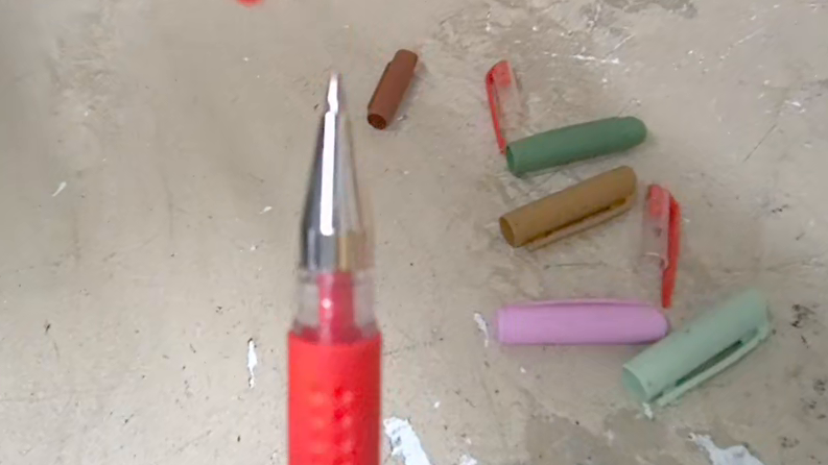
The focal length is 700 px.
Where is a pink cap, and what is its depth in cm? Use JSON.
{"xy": [557, 319], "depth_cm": 25.3}
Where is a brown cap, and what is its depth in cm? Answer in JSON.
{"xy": [396, 79], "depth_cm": 33.5}
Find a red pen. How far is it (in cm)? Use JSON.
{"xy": [333, 336], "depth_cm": 7.1}
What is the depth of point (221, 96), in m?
0.36
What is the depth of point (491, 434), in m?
0.24
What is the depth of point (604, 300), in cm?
26.6
